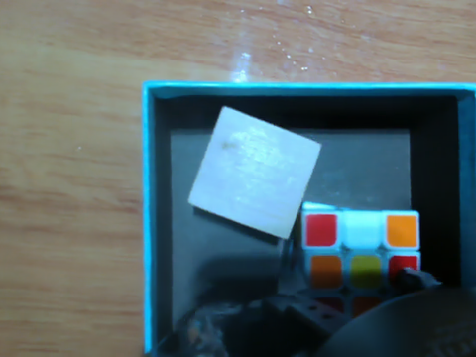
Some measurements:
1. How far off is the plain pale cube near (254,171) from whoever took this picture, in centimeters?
20.4 cm.
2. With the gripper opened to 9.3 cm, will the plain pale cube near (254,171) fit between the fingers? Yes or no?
yes
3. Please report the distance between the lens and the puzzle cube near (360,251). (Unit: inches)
The camera is 7.6 in from the puzzle cube near (360,251).
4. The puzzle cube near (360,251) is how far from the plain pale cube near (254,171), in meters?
About 0.059 m apart.
